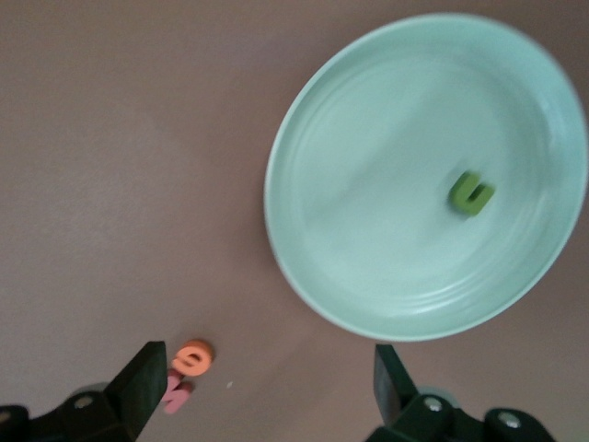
Tell me if the green plate at pixel 369,277 is nearer to the camera than 10 centimetres.
=> no
If I'm looking through this camera, how far away is pixel 254,161?
=> 23 centimetres
From the camera's viewpoint, is pixel 542,26 closer in than pixel 139,426?
=> no
Less than 20 centimetres between the lens and pixel 411,208?
=> no
Measure the straight-line distance from pixel 134,151 to the green plate at pixel 369,277.
=> 18 centimetres
